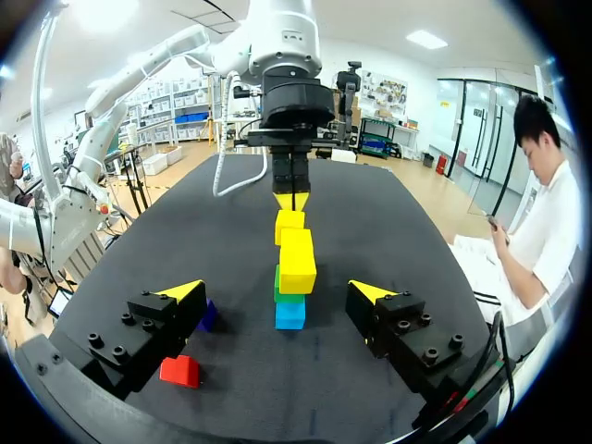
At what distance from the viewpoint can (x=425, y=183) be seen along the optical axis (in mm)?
2646

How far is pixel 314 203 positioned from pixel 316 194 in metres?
0.043

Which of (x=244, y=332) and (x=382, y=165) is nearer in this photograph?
(x=244, y=332)

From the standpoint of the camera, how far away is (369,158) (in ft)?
11.345

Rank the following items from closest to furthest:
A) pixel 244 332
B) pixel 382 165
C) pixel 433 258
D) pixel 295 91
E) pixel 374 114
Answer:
pixel 295 91 < pixel 244 332 < pixel 433 258 < pixel 382 165 < pixel 374 114

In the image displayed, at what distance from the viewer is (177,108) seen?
374.4cm

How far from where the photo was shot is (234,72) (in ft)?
0.674

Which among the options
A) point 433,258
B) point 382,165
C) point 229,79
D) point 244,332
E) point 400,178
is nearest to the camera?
point 244,332

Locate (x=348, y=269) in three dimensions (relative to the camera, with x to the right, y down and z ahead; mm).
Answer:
(94, 80, 268)

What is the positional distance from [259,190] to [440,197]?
306.6 centimetres

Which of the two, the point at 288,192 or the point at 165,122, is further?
the point at 165,122

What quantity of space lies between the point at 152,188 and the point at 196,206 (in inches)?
94.13

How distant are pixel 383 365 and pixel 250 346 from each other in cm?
14.8

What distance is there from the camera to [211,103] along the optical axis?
3.605 meters

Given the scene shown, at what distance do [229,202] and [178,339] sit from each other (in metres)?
0.366

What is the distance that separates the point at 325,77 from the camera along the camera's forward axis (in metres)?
3.399

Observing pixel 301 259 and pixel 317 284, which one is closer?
pixel 301 259

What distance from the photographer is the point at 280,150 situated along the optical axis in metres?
0.232

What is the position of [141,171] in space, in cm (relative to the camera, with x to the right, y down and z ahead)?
(-229.6, -71.0, 251.5)

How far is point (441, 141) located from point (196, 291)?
5.246 m

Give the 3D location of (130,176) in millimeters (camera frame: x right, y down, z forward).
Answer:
(-1247, -320, 1219)

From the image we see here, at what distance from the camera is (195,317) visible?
0.087 meters

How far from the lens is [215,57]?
8.30 inches
